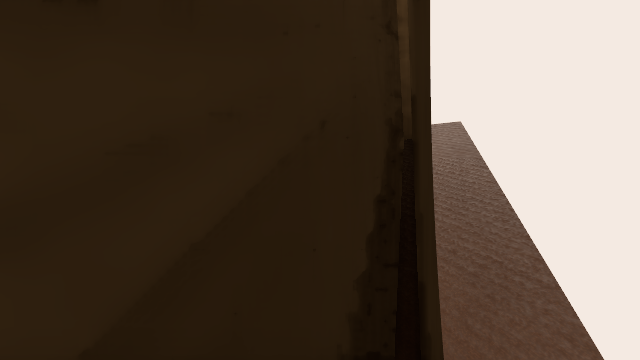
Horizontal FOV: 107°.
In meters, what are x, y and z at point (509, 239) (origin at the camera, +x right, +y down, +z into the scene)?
(1.080, 0.339, 1.373)

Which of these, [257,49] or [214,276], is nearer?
[214,276]

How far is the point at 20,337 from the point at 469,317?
1.357 meters

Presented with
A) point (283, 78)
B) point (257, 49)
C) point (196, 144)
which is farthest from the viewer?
point (283, 78)

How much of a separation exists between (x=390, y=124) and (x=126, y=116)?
47.73 inches

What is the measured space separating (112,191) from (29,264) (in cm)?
2.8

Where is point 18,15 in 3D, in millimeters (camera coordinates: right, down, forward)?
(-82, -45, 66)

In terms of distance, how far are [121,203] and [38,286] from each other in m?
0.030

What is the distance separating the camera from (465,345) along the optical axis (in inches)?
38.14

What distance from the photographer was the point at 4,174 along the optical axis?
0.062 meters

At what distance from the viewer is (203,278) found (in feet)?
0.391

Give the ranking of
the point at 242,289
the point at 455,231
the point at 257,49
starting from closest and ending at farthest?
1. the point at 242,289
2. the point at 257,49
3. the point at 455,231

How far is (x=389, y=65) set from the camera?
1.268 meters

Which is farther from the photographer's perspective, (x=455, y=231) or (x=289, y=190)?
(x=455, y=231)

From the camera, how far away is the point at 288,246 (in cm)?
20.0

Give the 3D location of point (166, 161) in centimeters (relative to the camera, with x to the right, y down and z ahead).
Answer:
(-6.6, -0.8, 10.3)

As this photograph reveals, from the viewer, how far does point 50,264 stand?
0.070m

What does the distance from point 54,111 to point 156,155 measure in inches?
1.25

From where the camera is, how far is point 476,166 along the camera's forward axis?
6.961 feet

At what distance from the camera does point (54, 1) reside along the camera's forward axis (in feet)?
0.237

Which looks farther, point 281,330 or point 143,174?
point 281,330

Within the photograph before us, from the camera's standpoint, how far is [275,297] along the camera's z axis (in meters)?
0.179

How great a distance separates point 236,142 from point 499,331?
1319mm
